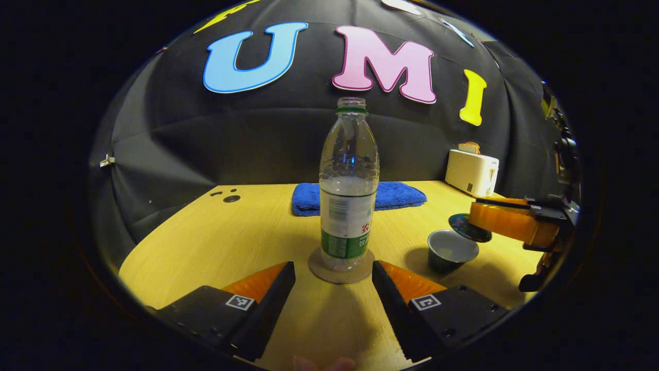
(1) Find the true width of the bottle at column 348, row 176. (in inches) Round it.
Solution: Just about 2 inches.
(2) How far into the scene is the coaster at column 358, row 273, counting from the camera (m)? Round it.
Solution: The coaster at column 358, row 273 sits about 0.20 meters away.
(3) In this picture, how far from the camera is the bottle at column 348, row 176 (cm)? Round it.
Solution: It's 15 centimeters away.
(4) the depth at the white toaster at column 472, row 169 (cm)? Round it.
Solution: The depth is 44 centimeters.
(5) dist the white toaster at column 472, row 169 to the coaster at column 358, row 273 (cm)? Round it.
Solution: That's roughly 57 centimeters.
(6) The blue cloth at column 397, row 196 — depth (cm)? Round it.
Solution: Its depth is about 42 centimeters.
